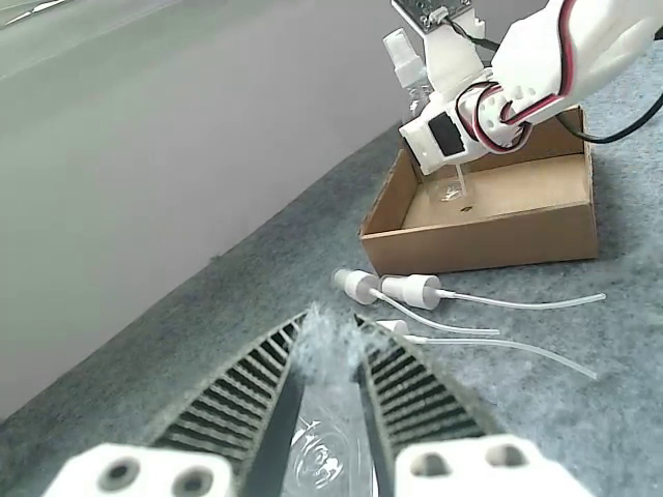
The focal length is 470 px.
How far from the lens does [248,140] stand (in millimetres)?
530

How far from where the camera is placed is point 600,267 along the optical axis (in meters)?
0.289

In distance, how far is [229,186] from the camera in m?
0.526

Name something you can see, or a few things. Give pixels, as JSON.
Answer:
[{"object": "uncapped clear plastic bottle", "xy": [329, 436]}]

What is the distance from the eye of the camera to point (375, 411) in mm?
95

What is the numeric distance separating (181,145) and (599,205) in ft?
1.263

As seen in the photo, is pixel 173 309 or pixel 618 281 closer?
pixel 618 281

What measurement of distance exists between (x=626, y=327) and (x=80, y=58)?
1.516ft

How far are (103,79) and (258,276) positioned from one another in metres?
0.230

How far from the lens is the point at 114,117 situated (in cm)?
44.2

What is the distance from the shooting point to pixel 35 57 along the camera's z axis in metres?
0.384

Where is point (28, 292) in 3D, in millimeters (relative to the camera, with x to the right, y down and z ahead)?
(-275, 41, 426)

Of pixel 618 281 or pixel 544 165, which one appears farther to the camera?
pixel 544 165

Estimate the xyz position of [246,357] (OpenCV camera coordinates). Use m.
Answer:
(-0.020, 0.026, 0.110)

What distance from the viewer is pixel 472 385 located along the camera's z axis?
0.845ft

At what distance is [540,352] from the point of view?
258mm

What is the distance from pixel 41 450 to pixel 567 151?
0.497 metres
